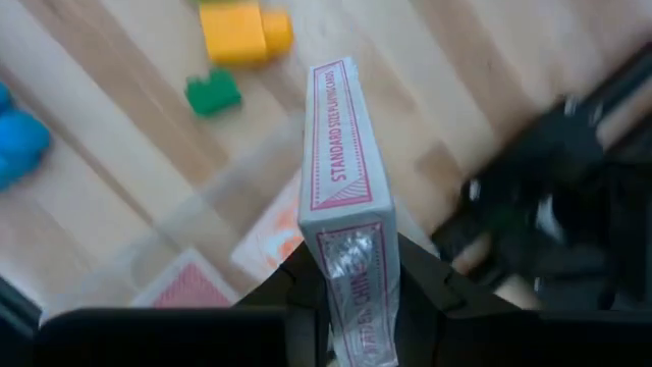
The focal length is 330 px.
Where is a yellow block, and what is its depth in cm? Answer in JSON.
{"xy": [242, 30], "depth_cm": 21.3}
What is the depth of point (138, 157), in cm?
24.0
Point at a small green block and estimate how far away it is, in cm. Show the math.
Position in the image: (214, 94)
Endpoints: (188, 102), (235, 82)
Span in pixels = sqrt((235 - 188)^2 + (102 - 82)^2) = 51 px
Physical span: about 3.3 cm
Depth = focal length * physical span / span in pixels = 330 * 3.3 / 51 = 21.4 cm
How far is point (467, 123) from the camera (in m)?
0.281
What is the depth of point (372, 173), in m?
0.075
